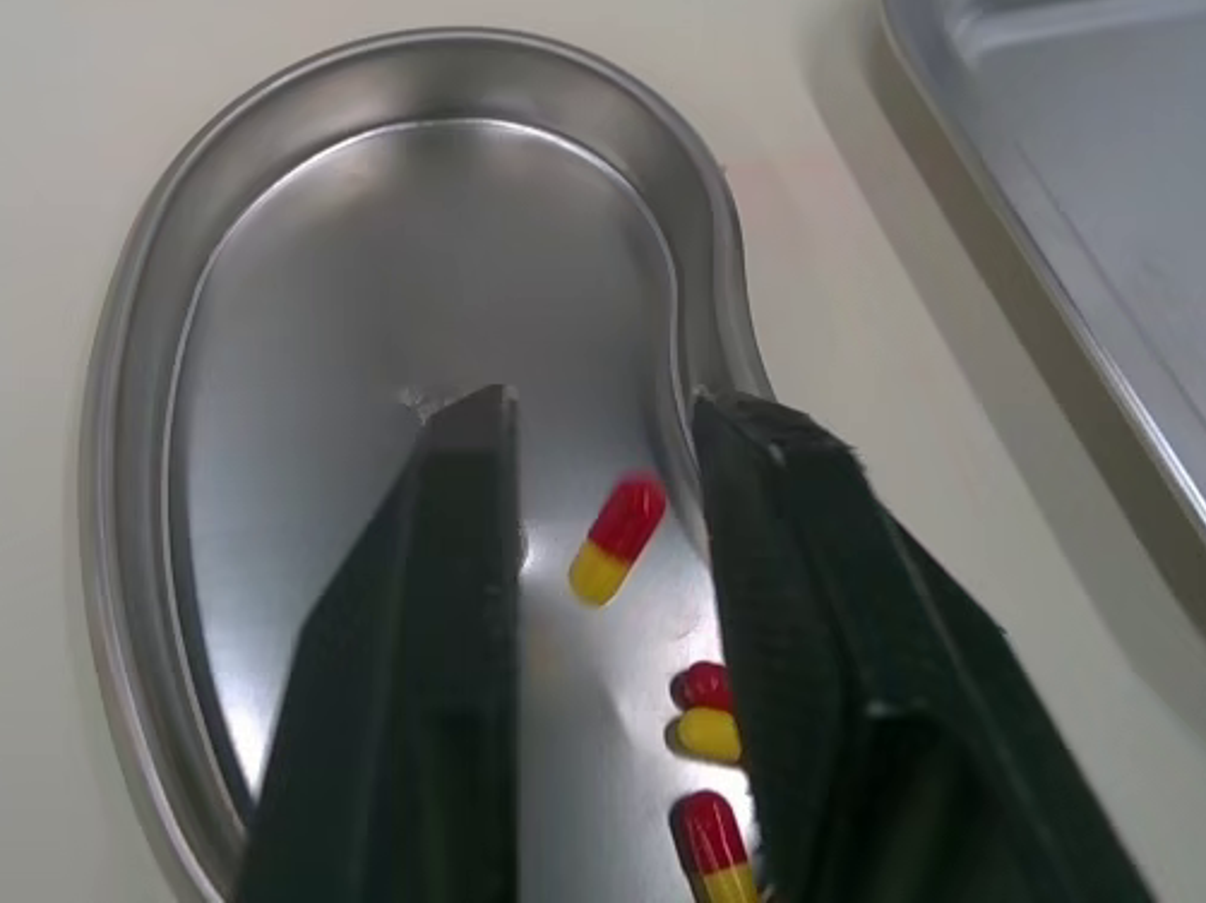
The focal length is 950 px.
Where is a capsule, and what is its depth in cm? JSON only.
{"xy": [630, 512], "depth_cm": 15.7}
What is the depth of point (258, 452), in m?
0.161
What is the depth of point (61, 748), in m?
0.145
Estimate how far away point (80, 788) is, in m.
0.142
